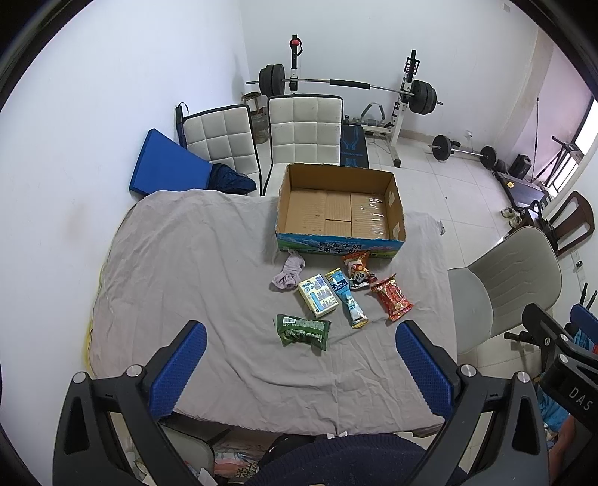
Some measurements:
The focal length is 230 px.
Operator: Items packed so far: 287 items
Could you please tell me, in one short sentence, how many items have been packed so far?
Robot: So far, 287 items have been packed.
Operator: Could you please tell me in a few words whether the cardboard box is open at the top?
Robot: Yes, it is open.
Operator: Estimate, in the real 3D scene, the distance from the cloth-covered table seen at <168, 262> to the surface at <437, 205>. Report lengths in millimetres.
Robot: 1951 mm
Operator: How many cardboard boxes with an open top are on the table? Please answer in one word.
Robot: One
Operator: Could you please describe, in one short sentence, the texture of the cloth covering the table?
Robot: The grey cloth has soft wrinkles and creases across it.
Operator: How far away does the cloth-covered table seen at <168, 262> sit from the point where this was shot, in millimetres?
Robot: 610 mm
